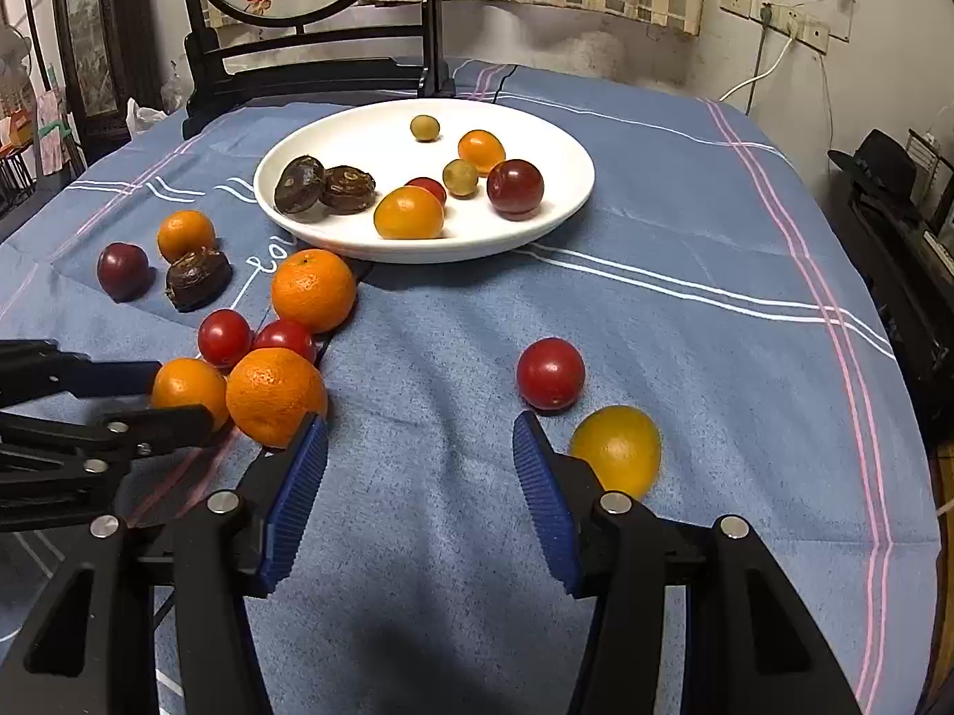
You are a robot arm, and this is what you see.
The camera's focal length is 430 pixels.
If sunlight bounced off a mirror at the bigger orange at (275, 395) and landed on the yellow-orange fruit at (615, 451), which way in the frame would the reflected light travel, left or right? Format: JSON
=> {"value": "right"}
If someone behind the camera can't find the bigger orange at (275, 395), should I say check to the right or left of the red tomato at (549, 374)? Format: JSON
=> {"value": "left"}
